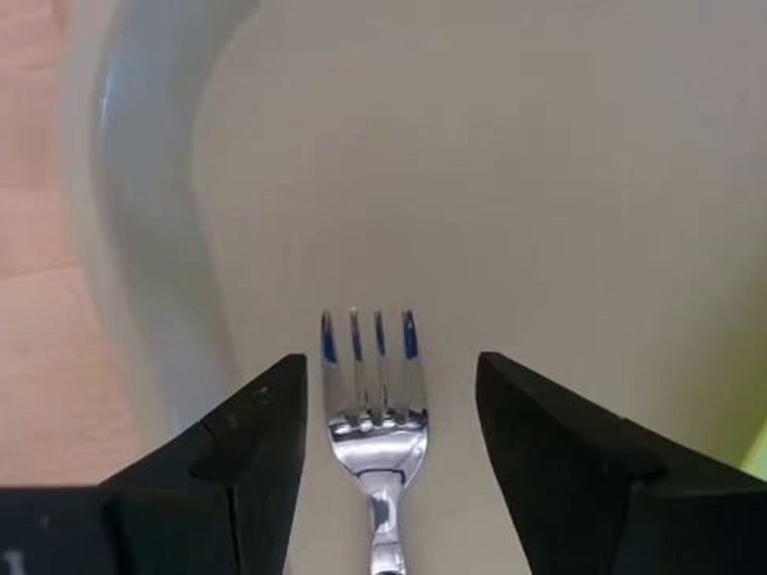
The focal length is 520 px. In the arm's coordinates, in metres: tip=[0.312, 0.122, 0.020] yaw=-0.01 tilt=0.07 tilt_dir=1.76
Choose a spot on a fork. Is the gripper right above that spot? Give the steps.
Fork: pixel (377, 416)
Where the gripper would land: (385, 343)
Offset right in the picture ≈ -0.002 m
Offset up in the picture ≈ -0.018 m
Picture right, in the arm's axes = (cos(yaw), sin(yaw)) = (cos(-0.01), sin(-0.01)) = (1.000, -0.010)
Picture up, in the arm's axes = (-sin(yaw), cos(yaw)) = (0.010, 1.000)
Move = offset right × picture right + offset up × picture up = -0.002 × (1.000, -0.010) + (-0.018) × (0.010, 1.000) = (-0.002, -0.018) m
Goal = tip + move = (0.312, 0.122) + (-0.002, -0.018) = (0.310, 0.104) m
Distance to move = √((-0.002)² + (-0.018)²) = 0.018 m
Lined up (within 0.02 m)? 0.018 < 0.02, so yes
